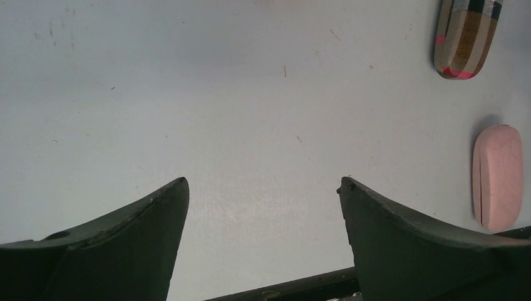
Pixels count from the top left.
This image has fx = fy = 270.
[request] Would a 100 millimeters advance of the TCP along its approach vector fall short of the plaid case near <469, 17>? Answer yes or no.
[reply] yes
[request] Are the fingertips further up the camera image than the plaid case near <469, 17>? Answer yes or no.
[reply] No.
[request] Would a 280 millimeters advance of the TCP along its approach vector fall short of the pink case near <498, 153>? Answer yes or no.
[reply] no
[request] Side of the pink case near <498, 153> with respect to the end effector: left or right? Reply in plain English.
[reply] Pretty sure it's right.
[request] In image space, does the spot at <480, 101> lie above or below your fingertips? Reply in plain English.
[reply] The spot at <480, 101> appears above the fingertips in the picture.
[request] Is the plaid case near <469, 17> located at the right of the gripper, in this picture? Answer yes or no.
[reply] yes
